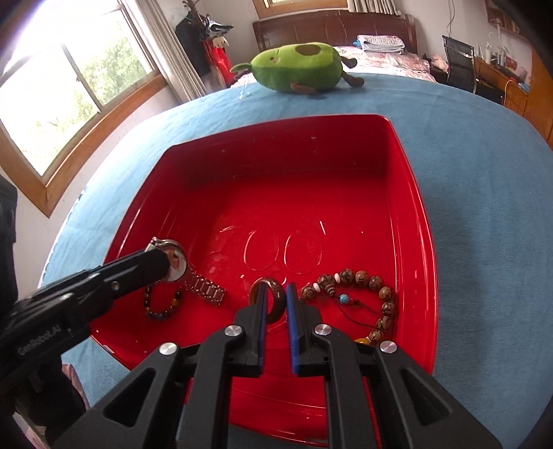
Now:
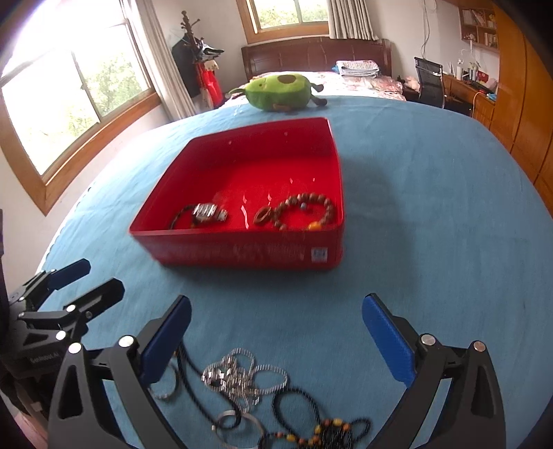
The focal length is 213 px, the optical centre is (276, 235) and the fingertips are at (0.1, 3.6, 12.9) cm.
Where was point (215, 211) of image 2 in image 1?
[199, 287]
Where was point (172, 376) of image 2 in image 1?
out of view
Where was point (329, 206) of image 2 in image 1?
[388, 302]
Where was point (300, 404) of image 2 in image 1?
out of view
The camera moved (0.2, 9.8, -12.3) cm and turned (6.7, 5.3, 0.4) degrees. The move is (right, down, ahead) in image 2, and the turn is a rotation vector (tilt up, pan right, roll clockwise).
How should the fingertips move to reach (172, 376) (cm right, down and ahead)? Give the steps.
Same point in image 1: out of view, so can't triangulate
Depth by eye: about 16.9 cm
Right of the camera: about -11.0 cm
Down from the camera: about 14.8 cm
Offset = (right, down, depth) - fingertips = (-11.0, 14.8, 16.9) - (0.1, 3.6, 12.9) = (-11.1, 11.2, 4.0) cm
If I closed now, would that point be between the fingertips? no
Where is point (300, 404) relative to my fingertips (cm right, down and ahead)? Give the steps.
Same point in image 1: out of view, so can't triangulate
Depth by eye: about 14.0 cm
Right of the camera: about 2.1 cm
Down from the camera: about 14.6 cm
Offset = (right, down, depth) - fingertips = (2.1, 14.6, 14.0) - (0.1, 3.6, 12.9) = (2.0, 11.0, 1.1) cm
If I closed now, would that point be between the fingertips? no
